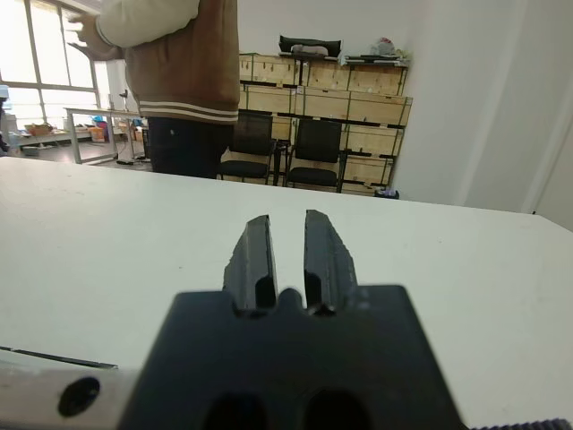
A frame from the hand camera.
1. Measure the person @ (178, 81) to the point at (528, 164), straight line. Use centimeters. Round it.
Somewhere around 221 centimeters.
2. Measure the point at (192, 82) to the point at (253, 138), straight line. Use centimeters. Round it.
Somewhere around 168 centimeters.
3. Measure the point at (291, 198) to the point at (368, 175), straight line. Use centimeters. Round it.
Somewhere around 223 centimeters.
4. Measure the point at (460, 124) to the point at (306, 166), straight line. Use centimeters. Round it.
Somewhere around 131 centimeters.
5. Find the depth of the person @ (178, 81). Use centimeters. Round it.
Close to 75 centimeters.
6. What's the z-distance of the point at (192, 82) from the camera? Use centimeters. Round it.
75 centimeters, roughly.
